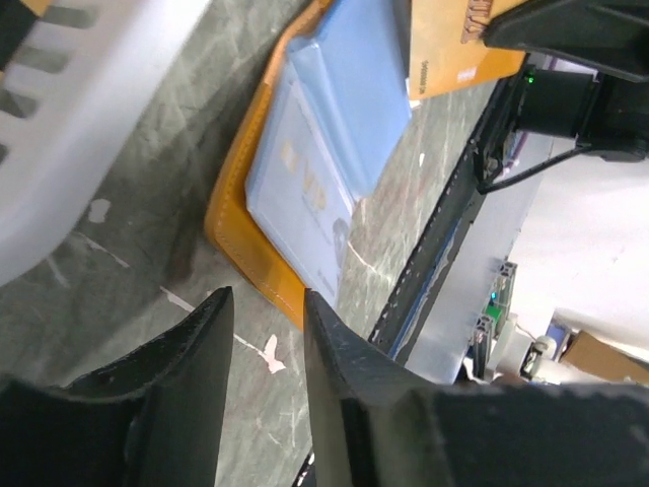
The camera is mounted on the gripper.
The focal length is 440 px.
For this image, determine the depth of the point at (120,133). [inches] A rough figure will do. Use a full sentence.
The z-distance from the camera to the point at (120,133) is 3 inches.
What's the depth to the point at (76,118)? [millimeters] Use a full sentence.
From the viewpoint of this photo, the point at (76,118) is 66 millimeters away.
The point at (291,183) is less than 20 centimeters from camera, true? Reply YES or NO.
YES.
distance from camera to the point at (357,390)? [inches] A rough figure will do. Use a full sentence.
The range from the camera to the point at (357,390) is 3 inches.
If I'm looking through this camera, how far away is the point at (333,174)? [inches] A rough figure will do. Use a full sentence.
From the viewpoint of this photo, the point at (333,174) is 8 inches away.
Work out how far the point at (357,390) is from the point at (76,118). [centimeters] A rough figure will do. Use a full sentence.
Measured point to point, the point at (357,390) and the point at (76,118) are 6 centimeters apart.
